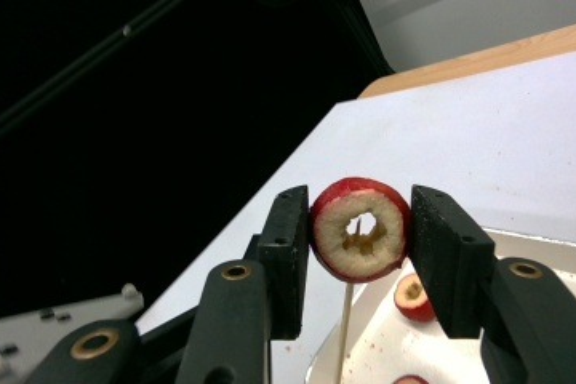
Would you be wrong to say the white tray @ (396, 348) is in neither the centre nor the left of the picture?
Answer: No.
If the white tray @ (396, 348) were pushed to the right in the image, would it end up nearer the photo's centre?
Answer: No.
